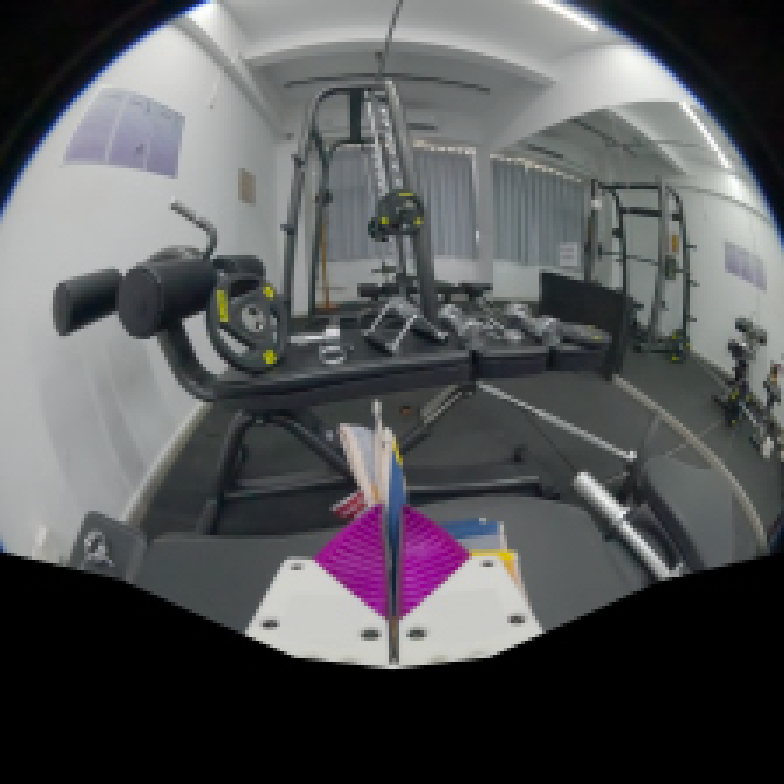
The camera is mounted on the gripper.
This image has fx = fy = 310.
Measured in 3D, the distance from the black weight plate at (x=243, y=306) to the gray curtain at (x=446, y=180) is 4554mm.
